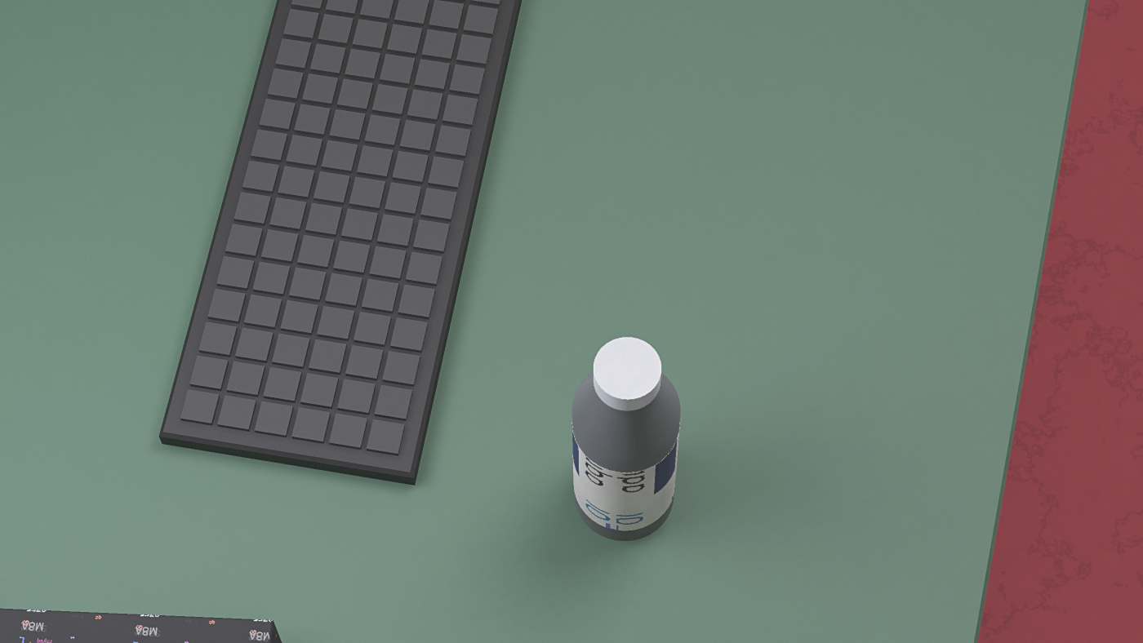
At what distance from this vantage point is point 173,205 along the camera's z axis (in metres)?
1.279

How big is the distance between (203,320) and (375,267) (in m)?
0.092

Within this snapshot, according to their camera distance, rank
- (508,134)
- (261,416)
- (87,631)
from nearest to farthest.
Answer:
(87,631) → (261,416) → (508,134)

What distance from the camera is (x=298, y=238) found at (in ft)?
4.115

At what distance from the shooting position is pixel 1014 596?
2150mm

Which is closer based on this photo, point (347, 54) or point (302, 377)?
point (302, 377)

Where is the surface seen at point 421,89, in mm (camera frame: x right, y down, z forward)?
(-80, -124, 1292)

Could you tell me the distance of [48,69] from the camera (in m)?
1.316

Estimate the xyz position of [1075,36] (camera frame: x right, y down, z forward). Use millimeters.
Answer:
(274, -155, 1318)

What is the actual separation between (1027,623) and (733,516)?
1006 millimetres

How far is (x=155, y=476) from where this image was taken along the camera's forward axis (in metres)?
1.214

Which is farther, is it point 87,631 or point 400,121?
point 400,121

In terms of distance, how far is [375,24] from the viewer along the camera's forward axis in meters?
1.306

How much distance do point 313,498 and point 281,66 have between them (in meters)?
0.244

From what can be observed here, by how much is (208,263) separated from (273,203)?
0.047m

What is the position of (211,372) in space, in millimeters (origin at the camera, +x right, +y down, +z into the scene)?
(-181, 26, 1219)

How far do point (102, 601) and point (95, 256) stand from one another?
190 mm

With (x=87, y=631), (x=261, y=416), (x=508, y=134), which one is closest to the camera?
(x=87, y=631)

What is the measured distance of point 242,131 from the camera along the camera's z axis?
128.3 cm

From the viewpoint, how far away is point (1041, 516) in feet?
7.159

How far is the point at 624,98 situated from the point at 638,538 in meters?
0.252

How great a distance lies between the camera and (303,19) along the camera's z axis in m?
1.308
